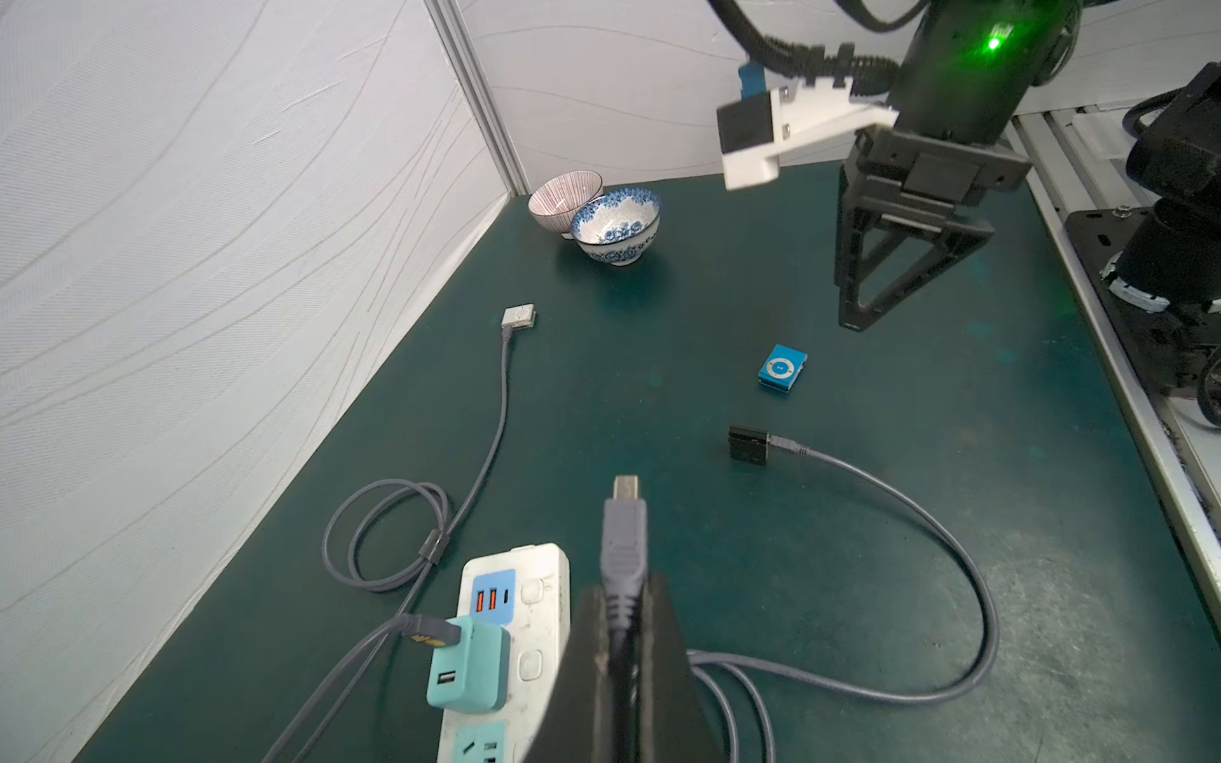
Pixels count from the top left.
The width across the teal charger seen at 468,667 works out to 46 mm.
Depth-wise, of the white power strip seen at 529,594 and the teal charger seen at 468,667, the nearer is the teal charger.
